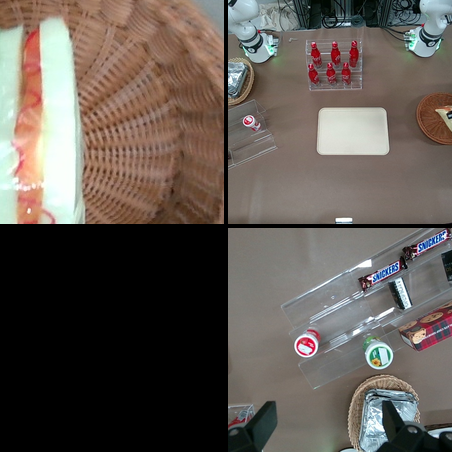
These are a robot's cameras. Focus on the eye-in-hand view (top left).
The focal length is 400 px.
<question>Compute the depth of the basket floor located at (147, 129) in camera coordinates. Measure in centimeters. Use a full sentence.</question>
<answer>The camera's distance to the basket floor located at (147, 129) comes out to 29.6 cm.</answer>
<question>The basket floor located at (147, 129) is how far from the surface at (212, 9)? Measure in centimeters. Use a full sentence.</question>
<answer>Measured point to point, the surface at (212, 9) and the basket floor located at (147, 129) are 9.2 cm apart.</answer>
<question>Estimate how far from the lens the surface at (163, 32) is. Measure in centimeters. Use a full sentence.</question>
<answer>In camera coordinates, the surface at (163, 32) has a depth of 24.4 cm.</answer>
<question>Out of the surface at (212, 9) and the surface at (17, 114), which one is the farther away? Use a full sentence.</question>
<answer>Given the surface at (212, 9) and the surface at (17, 114), the farther one from the lens is the surface at (212, 9).</answer>
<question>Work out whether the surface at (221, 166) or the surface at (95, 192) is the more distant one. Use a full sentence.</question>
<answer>As for the surface at (221, 166) and the surface at (95, 192), the farther away is the surface at (95, 192).</answer>
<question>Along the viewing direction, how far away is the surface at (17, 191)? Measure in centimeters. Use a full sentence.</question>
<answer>The surface at (17, 191) appears at a camera distance of 11.8 cm.</answer>
